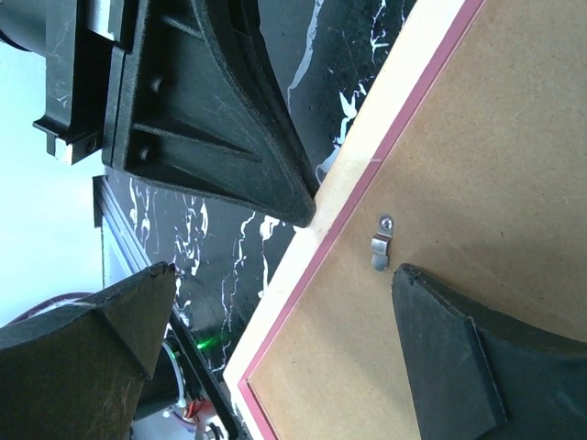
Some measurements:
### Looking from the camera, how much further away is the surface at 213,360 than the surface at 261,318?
About 0.121 m

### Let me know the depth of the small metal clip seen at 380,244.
About 0.161 m

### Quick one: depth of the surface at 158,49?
About 0.137 m

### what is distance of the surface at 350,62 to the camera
About 0.170 m

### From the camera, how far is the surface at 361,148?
About 0.154 m

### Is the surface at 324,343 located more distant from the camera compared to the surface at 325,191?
Yes

